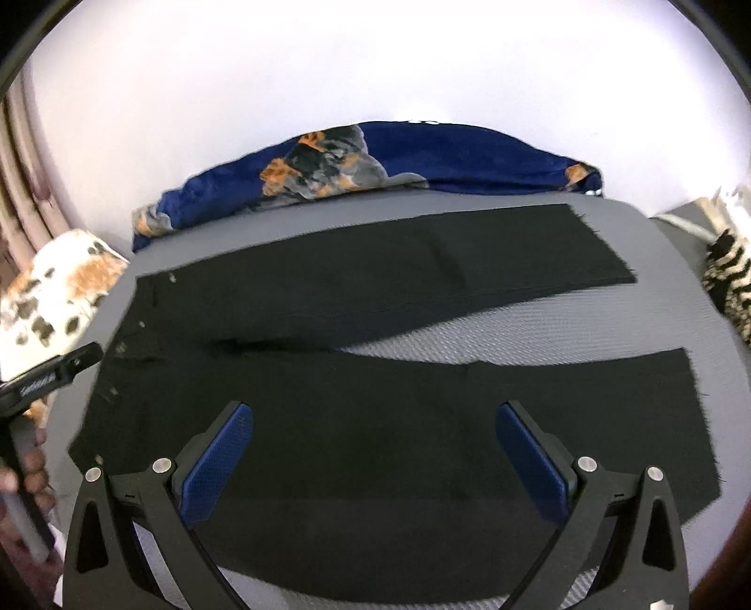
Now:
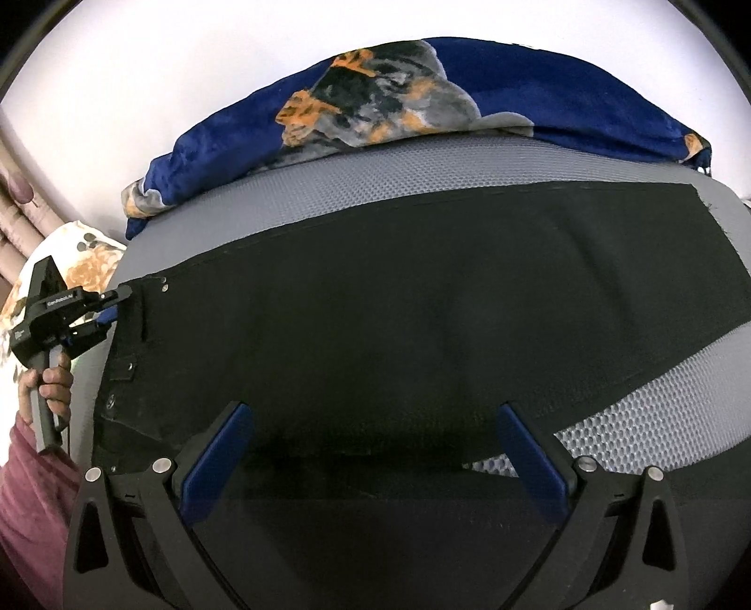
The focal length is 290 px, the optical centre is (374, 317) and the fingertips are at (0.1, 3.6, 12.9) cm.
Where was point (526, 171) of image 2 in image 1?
[414, 210]
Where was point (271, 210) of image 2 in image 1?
[251, 236]
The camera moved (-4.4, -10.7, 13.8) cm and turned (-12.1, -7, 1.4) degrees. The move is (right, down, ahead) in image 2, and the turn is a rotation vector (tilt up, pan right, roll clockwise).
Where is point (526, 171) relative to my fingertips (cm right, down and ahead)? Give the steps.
Match in image 1: (414, 210)
Lens distortion: too large to triangulate
Estimated depth ≈ 22.9 cm
Right of the camera ≈ 15.0 cm
Down from the camera ≈ -14.3 cm
From the fingertips = (right, down, depth) − fingertips = (15.0, -14.3, 22.9) − (0.1, 3.6, 12.9) = (14.9, -17.9, 10.0) cm
Would closing now pinch that exact spot? no
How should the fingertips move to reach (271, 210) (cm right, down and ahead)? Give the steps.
Match in image 1: (251, 236)
Lens distortion: small
With the camera's turn undone = (251, 236) rotated by (12.1, 7, -1.4) degrees = (280, 173)
Shift in y = 173 − 210 = -37 px
Pixels from centre = 173 − 317 = -144 px
Depth = (focal length × move down − pixels from centre × move ahead) / shift = (290 × (-10.7) − (-144) × 13.8) / (-37) = (-3103 − (-1987.2)) / (-37) = -1115.8 / (-37) = 30.2 cm
Right of the camera ≈ -11.8 cm
Down from the camera ≈ -12.3 cm
From the fingertips = (right, down, depth) − fingertips = (-11.8, -12.3, 30.2) − (0.1, 3.6, 12.9) = (-11.9, -15.9, 17.3) cm
Would closing now pinch that exact spot? no
